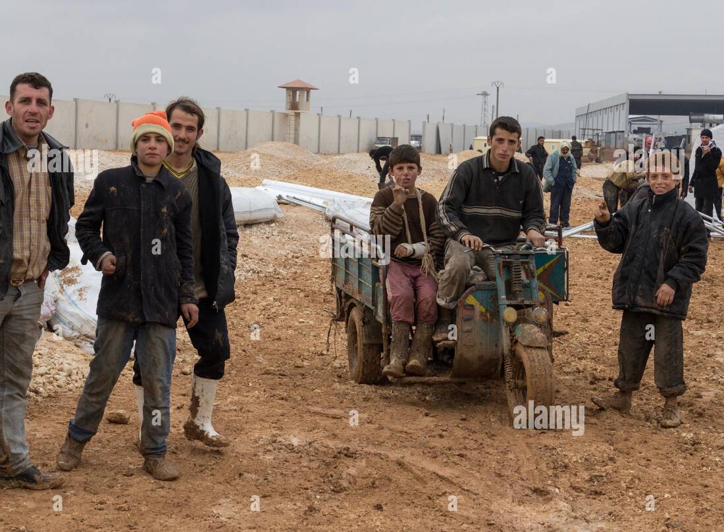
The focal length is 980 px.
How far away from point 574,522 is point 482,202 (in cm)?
290

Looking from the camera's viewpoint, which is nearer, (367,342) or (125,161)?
(367,342)

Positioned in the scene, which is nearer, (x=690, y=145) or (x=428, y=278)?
(x=428, y=278)

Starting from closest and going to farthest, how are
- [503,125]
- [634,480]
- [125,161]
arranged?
1. [634,480]
2. [503,125]
3. [125,161]

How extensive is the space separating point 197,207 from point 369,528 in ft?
6.73

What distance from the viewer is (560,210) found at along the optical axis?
2174 cm

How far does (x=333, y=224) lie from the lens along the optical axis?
9074 millimetres

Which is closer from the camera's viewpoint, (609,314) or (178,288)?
(178,288)

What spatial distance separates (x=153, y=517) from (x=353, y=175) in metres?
23.2

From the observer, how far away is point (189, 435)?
6031 millimetres

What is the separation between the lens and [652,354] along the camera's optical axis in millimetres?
9347

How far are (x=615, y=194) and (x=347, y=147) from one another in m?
42.9

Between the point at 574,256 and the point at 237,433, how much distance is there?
11.9 meters

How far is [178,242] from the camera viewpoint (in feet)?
17.5

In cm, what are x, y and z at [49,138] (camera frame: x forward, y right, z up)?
(505, -161, 66)

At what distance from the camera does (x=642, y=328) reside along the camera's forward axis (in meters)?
7.19

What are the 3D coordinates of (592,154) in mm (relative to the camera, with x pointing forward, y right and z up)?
(60258, 14114, 6805)

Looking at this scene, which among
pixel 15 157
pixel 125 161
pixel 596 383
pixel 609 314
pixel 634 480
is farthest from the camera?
pixel 125 161

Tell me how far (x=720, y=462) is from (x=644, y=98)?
7029cm

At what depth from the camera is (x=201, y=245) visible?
18.5 feet

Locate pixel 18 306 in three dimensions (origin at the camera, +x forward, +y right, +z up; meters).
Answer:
(4.90, -1.72, -0.20)

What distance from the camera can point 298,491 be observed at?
17.5 ft

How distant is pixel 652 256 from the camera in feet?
22.9
